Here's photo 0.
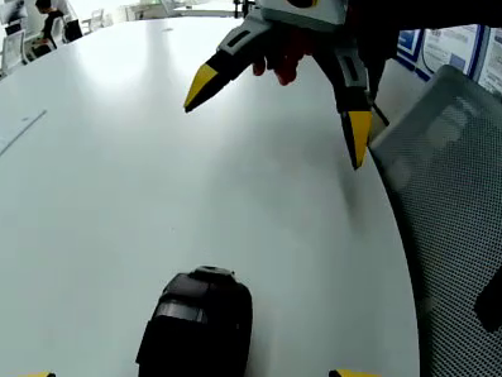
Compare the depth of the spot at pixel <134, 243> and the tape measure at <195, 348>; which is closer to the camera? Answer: tape measure at <195, 348>
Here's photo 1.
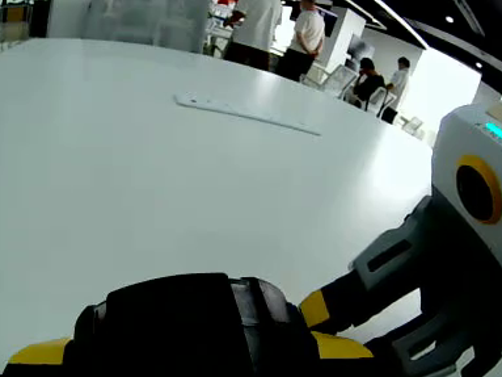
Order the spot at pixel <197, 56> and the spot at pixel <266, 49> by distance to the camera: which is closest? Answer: spot at pixel <197, 56>
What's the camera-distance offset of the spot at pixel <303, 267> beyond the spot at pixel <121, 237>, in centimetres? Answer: 4.8
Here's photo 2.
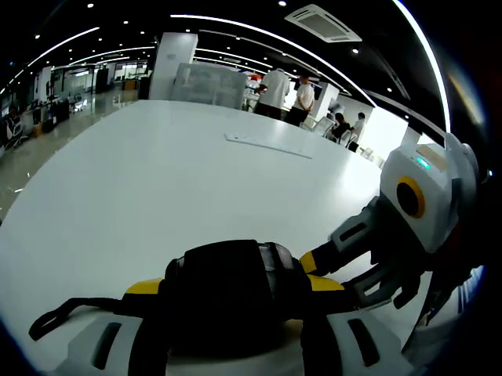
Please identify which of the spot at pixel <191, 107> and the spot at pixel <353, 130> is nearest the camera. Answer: spot at pixel <191, 107>
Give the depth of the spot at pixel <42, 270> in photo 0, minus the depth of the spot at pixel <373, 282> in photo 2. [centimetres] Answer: 8.7
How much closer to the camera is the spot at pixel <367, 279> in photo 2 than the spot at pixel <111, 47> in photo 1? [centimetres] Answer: 57.0
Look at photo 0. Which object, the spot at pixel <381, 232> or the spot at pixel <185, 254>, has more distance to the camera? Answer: spot at pixel <381, 232>
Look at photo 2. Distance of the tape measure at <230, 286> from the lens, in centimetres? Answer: 6.2
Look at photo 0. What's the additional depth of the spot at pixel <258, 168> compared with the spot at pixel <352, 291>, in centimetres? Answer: 10.0
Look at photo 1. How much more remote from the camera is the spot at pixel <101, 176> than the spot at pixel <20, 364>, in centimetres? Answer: 16.7
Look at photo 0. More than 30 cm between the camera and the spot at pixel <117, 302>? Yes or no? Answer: No.
